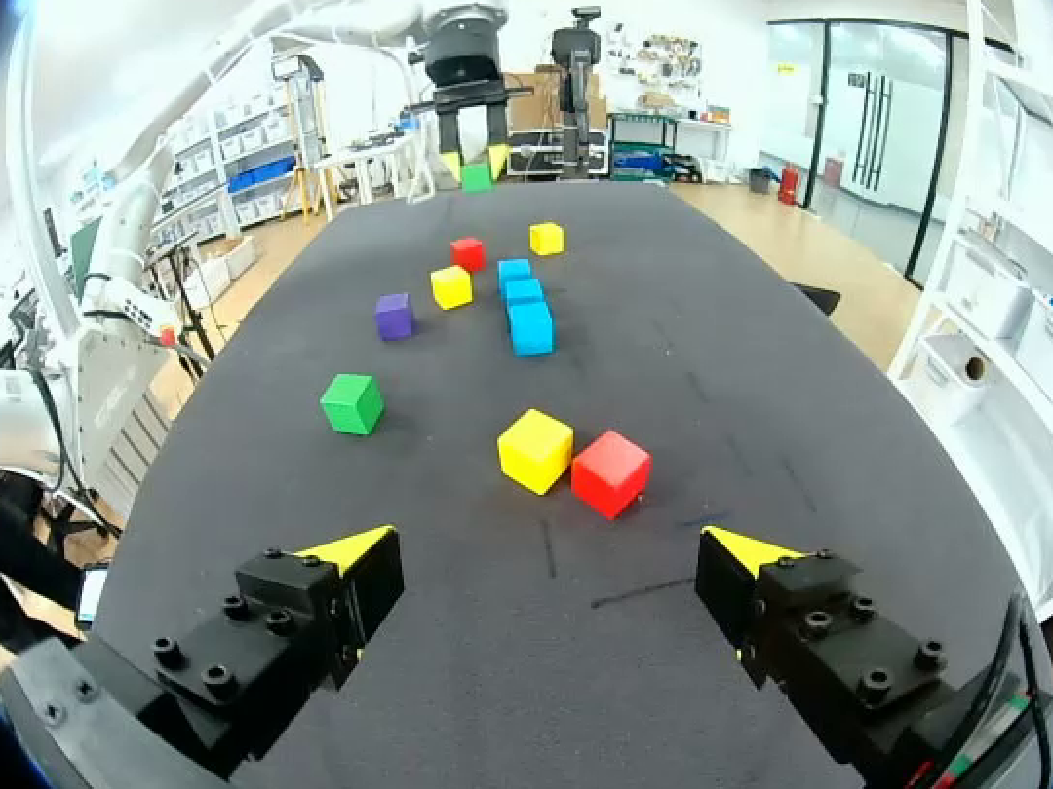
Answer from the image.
Pushing the yellow cube at pixel (537, 447) in a straight line until it touches the green cube at pixel (353, 398): which way does the yellow cube at pixel (537, 447) travel in the camera's view, right or left?
Answer: Left
If the aim is to nudge the red cube at pixel (611, 470) so it ends up further from the purple cube at pixel (392, 314), should the gripper contact the red cube at pixel (611, 470) on its left or right side from the camera's perspective?
Answer: Left
When rendering a z-buffer whose values increase with distance from the camera, which has the smaller value, the purple cube at pixel (392, 314) or the yellow cube at pixel (537, 447)?
Answer: The yellow cube
If the photo were rotated a quarter turn counterclockwise, would the green cube at pixel (353, 398) end up nearer the top or bottom?
Answer: Bottom
For an arm entering from the left edge of the camera's view, which of the red cube at pixel (611, 470) or the purple cube at pixel (392, 314) is first in line?
Answer: The purple cube
Suppose you list the objects from nearest to farthest relative to the camera. Is the purple cube at pixel (392, 314) listed later than the yellow cube at pixel (537, 447)?
Answer: Yes
